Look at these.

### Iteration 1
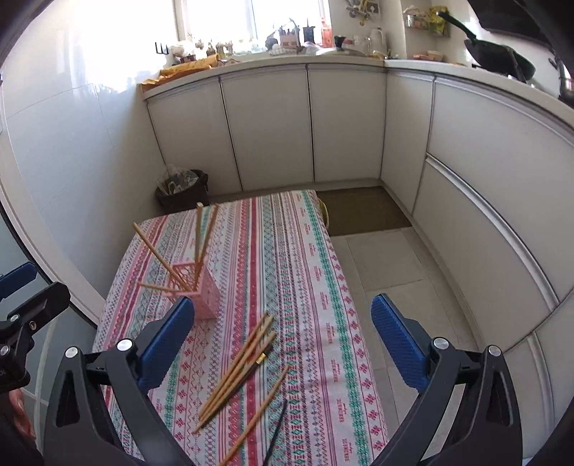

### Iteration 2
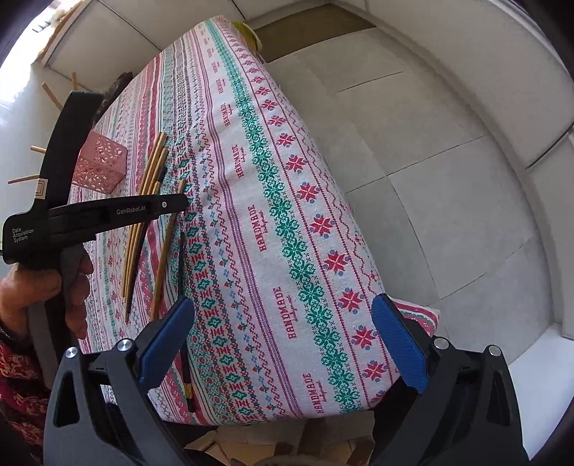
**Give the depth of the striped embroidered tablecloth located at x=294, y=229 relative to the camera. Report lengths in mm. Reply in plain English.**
The depth at the striped embroidered tablecloth located at x=294, y=229 is 163 mm.

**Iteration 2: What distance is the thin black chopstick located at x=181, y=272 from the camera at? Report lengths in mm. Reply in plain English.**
The camera is separated from the thin black chopstick located at x=181, y=272 by 198 mm.

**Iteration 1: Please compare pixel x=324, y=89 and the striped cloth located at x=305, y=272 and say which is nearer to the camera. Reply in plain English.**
Between pixel x=324, y=89 and the striped cloth located at x=305, y=272, the lens is nearest to the striped cloth located at x=305, y=272.

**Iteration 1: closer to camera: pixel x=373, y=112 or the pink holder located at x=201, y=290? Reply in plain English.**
Between pixel x=373, y=112 and the pink holder located at x=201, y=290, the one closer to the camera is the pink holder located at x=201, y=290.

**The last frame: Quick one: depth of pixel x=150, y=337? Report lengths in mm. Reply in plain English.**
Seen from the camera, pixel x=150, y=337 lies at a depth of 70 mm.

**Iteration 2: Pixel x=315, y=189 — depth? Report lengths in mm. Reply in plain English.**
Measured from the camera, pixel x=315, y=189 is 165 mm away.

